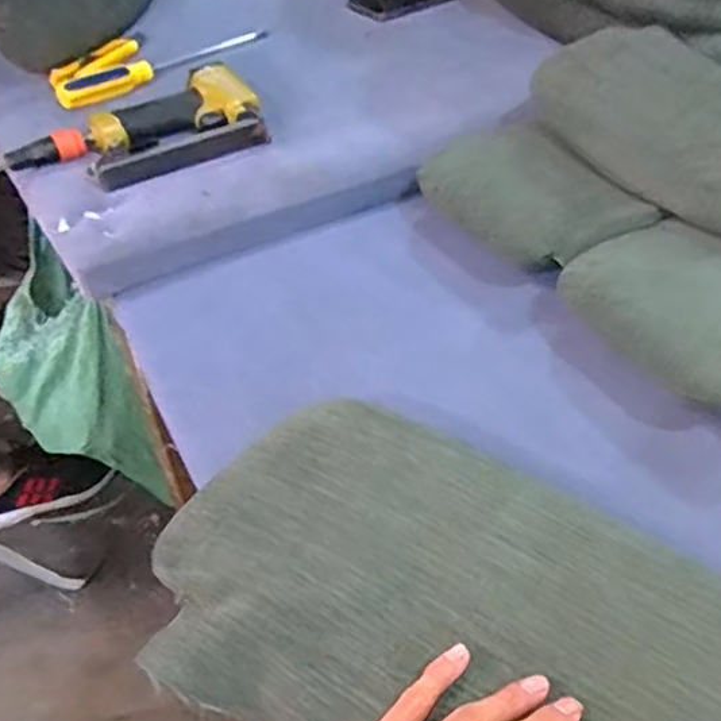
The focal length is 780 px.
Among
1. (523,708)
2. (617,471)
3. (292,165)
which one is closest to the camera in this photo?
(523,708)

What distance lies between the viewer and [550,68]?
833 mm

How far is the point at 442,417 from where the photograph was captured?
65.3 cm

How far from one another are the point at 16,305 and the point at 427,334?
0.598 m

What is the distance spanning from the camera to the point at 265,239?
0.790 metres

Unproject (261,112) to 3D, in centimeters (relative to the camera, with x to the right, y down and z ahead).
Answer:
(-10.3, -26.1, 87.9)

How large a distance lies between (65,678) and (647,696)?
3.792 feet

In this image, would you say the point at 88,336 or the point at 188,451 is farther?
the point at 88,336

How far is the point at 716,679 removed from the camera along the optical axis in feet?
1.310

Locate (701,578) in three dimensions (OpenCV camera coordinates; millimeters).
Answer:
(212, 135, 456)

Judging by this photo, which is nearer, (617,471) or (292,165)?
(617,471)

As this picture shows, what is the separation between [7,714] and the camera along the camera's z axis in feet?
4.145

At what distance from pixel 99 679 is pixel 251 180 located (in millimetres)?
898

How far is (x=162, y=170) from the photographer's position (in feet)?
2.707

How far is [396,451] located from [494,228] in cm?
29.0

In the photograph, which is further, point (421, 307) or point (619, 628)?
point (421, 307)

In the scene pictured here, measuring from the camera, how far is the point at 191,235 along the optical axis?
0.790 m

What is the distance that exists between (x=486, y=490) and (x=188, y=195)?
0.465 meters

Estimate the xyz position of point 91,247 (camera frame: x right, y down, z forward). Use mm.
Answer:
(-249, -101, 764)

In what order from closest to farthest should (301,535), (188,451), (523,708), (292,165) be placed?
(523,708) → (301,535) → (188,451) → (292,165)

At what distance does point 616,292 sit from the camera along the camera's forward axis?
2.056ft

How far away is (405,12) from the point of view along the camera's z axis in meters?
1.148

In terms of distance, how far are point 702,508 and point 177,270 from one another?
0.518 m
